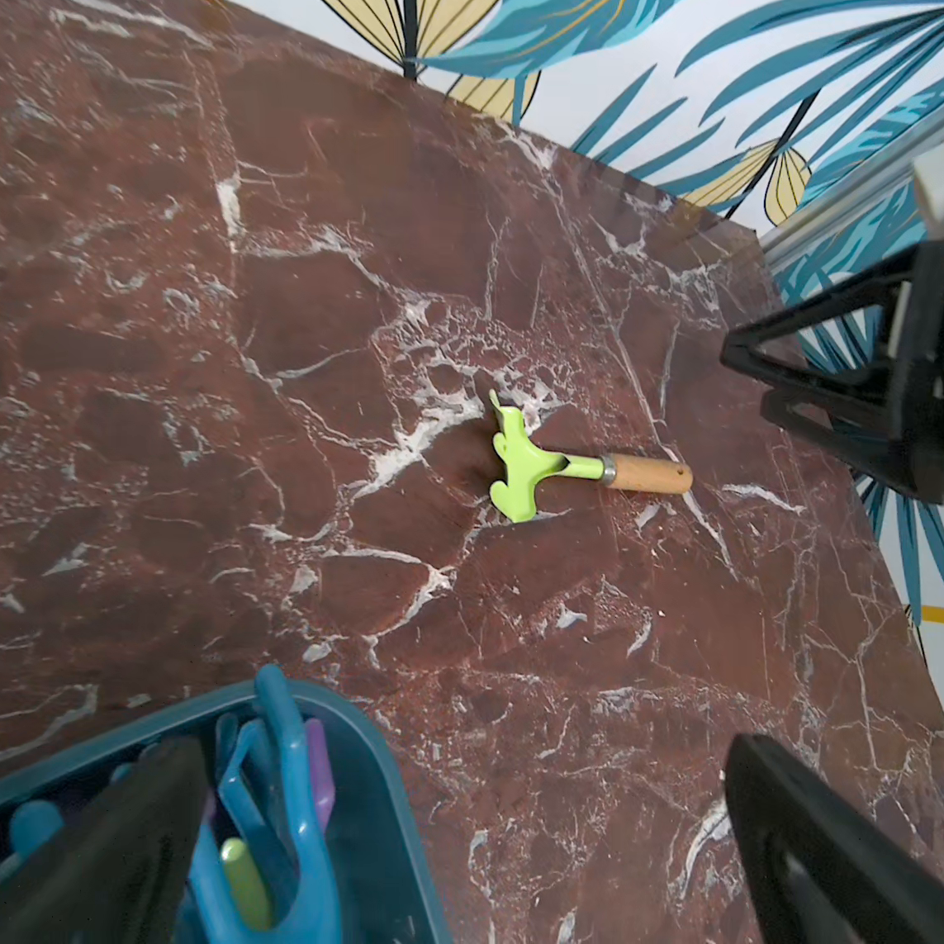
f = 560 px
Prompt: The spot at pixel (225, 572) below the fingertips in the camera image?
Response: No.

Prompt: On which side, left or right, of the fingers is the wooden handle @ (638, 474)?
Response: Should be right.

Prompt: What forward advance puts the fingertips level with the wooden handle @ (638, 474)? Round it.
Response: Approx. 28 cm.

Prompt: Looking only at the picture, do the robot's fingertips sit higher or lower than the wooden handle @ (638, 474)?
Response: In the picture, the robot's fingertips appear lower than the wooden handle @ (638, 474).

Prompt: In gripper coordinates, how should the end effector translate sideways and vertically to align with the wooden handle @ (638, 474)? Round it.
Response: Move 12 cm right and 10 cm down.

